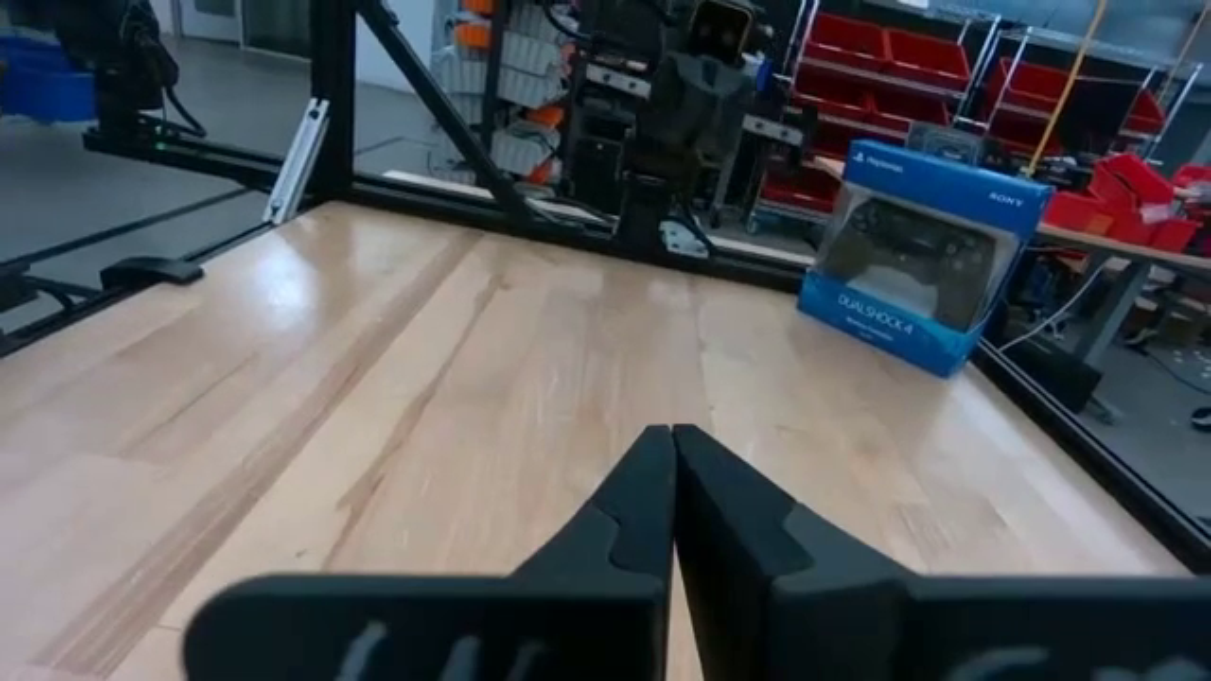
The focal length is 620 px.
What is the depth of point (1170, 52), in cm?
403.6
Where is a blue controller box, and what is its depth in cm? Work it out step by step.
Position in the image: (935, 218)
Opposite edges: (888, 351), (953, 162)
Size in the image = √((953 − 888)² + (351 − 162)²) = 200 px
Actual size ≈ 18.2 cm
Distance from the camera = focal length × actual size ÷ size in the image = 620 × 18.2 ÷ 200 = 56.4 cm
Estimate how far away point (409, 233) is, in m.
0.649
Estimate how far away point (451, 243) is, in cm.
64.4
